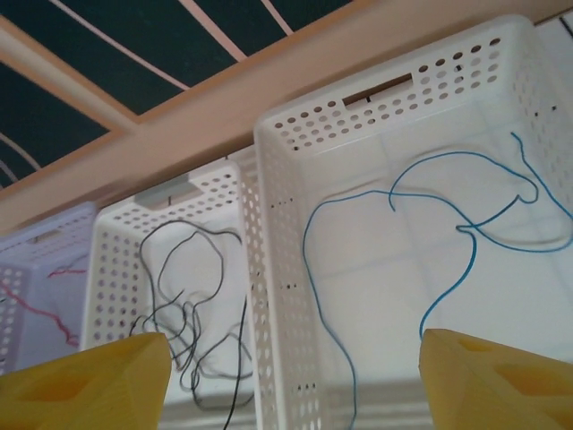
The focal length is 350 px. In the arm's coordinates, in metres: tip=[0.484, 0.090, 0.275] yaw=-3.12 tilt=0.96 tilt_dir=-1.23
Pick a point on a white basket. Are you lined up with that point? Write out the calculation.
White basket: pixel (484, 84)
Going straight down, the gripper lands at: (417, 367)
Error right in the image: about 0.108 m
Error up in the image: about 0.252 m
Image right, in the arm's axes = (cos(yaw), sin(yaw)) = (cos(-3.12), sin(-3.12)) = (-1.000, -0.022)
Image up, in the arm's axes = (-sin(yaw), cos(yaw)) = (0.022, -1.000)
Move = error right * image right + error up * image up = 0.108 * (-1.000, -0.022) + 0.252 * (0.022, -1.000) = (-0.102, -0.254) m
Goal = tip + move = (0.484, 0.090) + (-0.102, -0.254) = (0.382, -0.164) m
Distance to move = sqrt((-0.102)^2 + (-0.254)^2) = 0.274 m
Lined up (within 0.02 m)? 0.274 >= 0.02, so no
